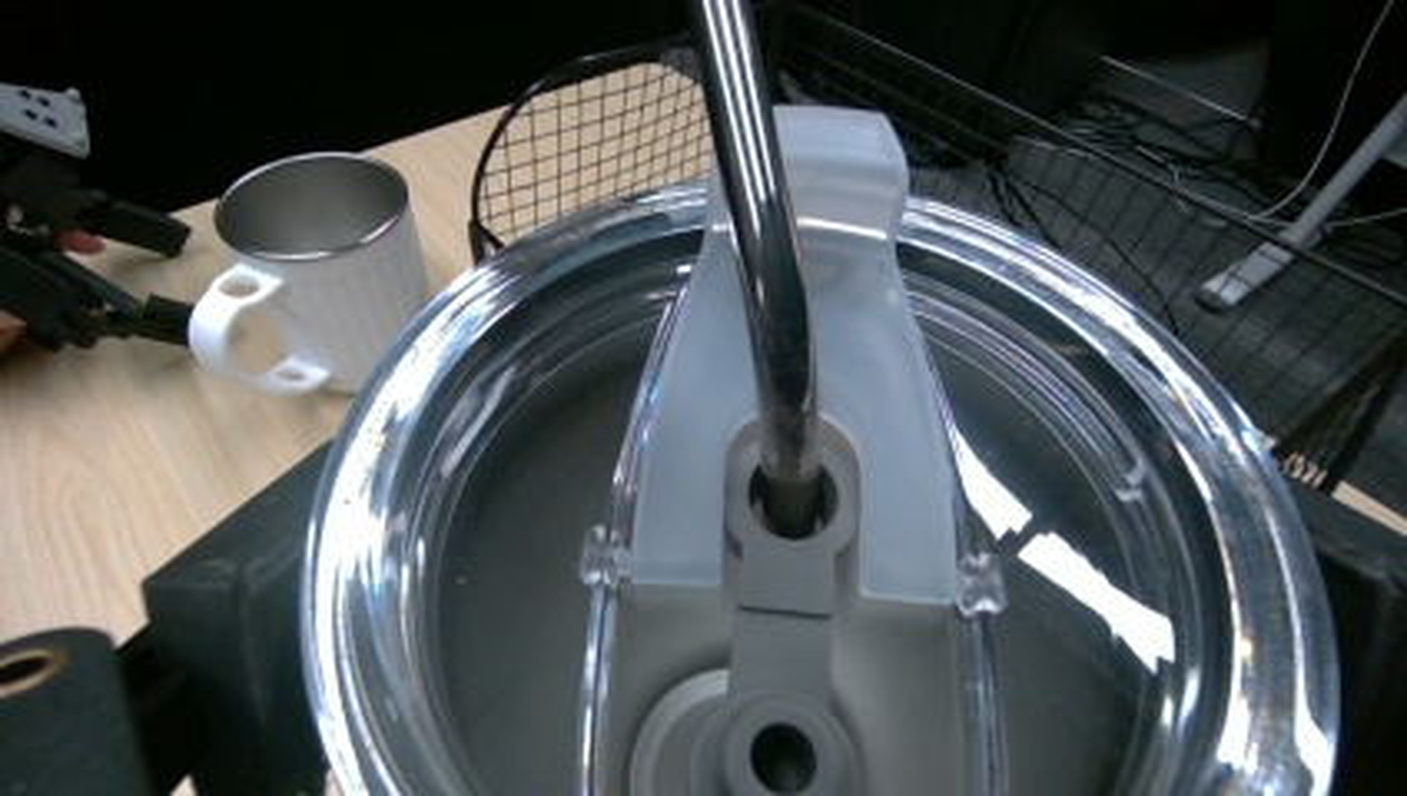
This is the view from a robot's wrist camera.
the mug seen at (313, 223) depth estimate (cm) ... 38
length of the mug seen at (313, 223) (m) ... 0.12
